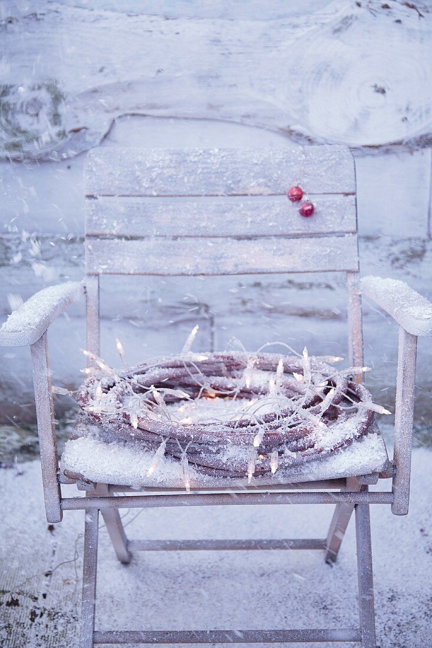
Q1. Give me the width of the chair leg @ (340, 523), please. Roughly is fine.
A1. approx. 3 cm

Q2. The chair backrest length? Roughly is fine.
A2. approx. 44 cm

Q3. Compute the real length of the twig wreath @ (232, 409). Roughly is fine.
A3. approx. 41 cm

